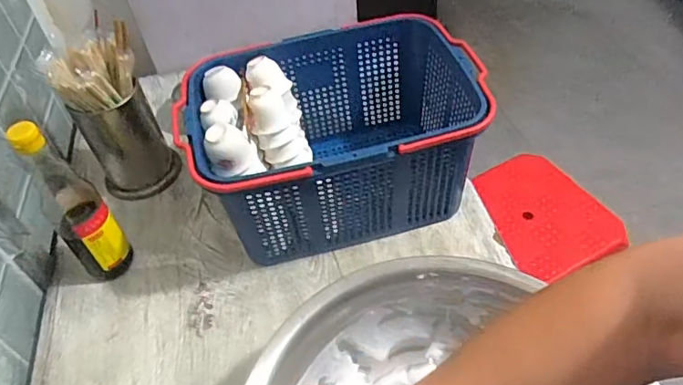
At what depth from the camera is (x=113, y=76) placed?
720mm

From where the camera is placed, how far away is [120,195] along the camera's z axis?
0.800m

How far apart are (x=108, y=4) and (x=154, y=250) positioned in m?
0.480

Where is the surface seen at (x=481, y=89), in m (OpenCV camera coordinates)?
(0.159, -0.117, 0.598)

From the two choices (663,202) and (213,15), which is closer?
(213,15)

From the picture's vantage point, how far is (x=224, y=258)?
27.67 inches

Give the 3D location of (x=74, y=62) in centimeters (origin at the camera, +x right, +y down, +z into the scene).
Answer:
(-33.4, -16.3, 65.7)

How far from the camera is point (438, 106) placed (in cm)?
76.7

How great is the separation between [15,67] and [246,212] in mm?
465

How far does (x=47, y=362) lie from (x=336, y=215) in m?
0.382

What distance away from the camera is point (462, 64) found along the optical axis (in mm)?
650

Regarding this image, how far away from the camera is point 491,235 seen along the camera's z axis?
0.688 meters

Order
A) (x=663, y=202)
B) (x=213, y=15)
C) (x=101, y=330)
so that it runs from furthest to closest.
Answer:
(x=663, y=202)
(x=213, y=15)
(x=101, y=330)

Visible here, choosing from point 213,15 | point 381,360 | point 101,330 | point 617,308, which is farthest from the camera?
point 213,15

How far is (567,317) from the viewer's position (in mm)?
314

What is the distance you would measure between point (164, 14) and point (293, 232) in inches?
21.07

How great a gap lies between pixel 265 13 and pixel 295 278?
0.557 metres

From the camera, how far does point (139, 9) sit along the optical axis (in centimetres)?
92.0

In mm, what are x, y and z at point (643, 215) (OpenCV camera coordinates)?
(966, 74, 1684)

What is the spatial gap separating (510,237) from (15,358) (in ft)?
2.693

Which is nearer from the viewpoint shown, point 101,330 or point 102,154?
point 101,330

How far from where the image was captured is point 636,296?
0.967 ft

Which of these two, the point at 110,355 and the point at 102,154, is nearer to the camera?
the point at 110,355
